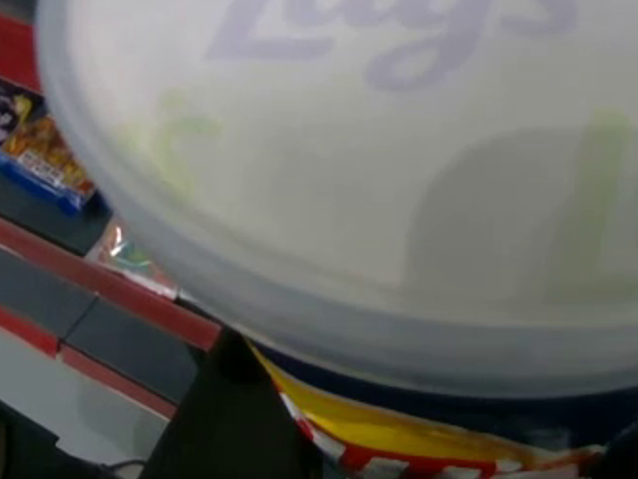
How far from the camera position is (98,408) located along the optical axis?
1192 mm

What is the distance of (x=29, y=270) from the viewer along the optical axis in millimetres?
1274

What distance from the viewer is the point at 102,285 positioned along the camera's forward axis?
2.607 feet

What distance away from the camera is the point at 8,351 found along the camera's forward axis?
1269mm

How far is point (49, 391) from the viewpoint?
4.009 feet

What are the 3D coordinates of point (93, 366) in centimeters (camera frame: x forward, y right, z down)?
(118.3, -39.5, 22.4)

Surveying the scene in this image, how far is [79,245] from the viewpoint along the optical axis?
0.800m

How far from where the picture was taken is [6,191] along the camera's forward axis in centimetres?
85.3

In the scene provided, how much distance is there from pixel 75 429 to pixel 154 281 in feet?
1.885

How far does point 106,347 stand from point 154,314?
0.456 meters

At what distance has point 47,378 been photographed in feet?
4.047

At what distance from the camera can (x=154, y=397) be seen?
1.134 metres

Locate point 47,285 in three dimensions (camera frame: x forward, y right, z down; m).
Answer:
(1.254, -0.504, 0.085)

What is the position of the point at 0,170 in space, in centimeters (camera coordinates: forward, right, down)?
(86.1, -40.5, -9.0)
